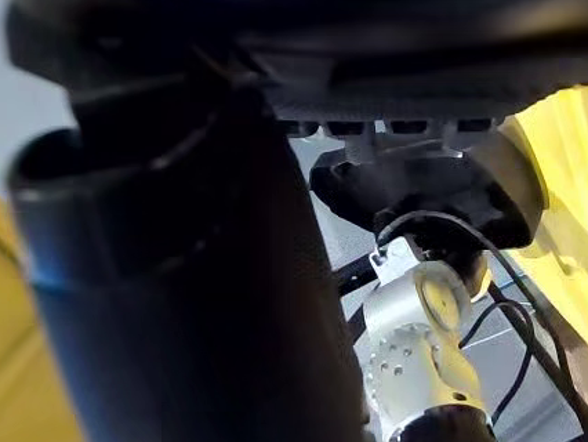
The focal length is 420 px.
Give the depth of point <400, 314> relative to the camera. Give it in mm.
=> Roughly 281 millimeters from the viewpoint.
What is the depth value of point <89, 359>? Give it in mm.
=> The depth is 47 millimeters.
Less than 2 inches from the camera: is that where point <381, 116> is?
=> No.
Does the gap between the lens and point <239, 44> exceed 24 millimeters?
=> Yes.
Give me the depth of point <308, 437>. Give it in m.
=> About 0.05 meters.
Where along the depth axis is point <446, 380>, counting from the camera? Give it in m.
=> Depth: 0.24 meters.
